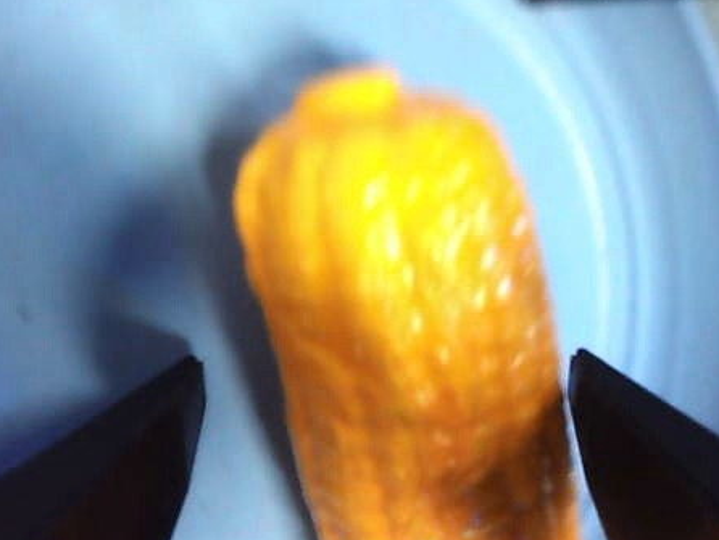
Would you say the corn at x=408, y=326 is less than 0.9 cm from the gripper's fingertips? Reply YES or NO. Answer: NO.
